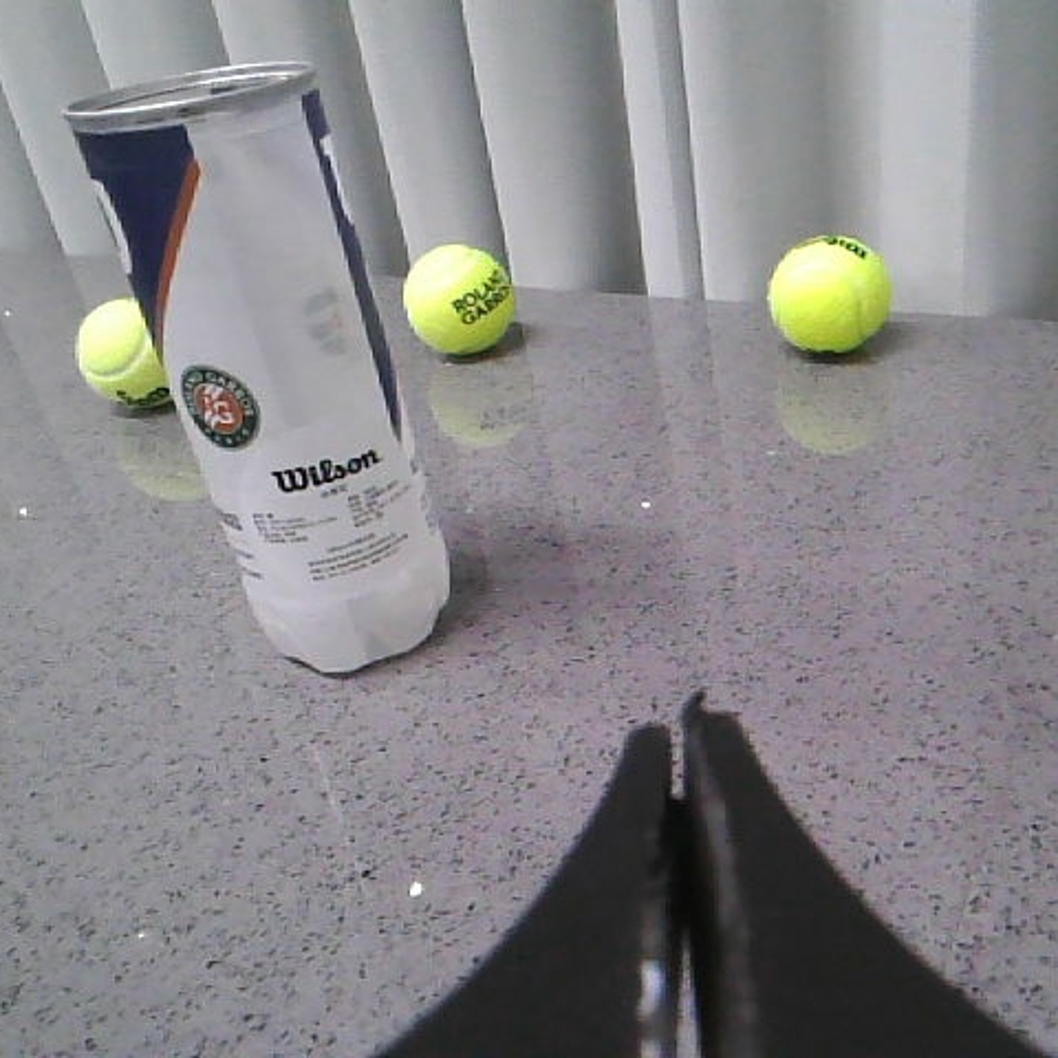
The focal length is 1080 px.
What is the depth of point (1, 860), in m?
0.349
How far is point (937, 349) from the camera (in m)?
0.624
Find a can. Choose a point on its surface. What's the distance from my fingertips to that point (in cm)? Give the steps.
Where the fingertips would meet: at (693, 801), depth ≈ 11.7 cm
Can: at (276, 353), depth ≈ 34.3 cm
Forward = object depth - fingertip depth = 34.3 - 11.7 = 22.6 cm
Right of the fingertips ≈ -12.5 cm
Down from the fingertips ≈ -7.9 cm
Straight-line distance = sqrt(forward^2 + right^2 + down^2) = sqrt(22.6^2 + (-12.5)^2 + (-7.9)^2) = 27.0 cm
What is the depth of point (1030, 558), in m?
0.433
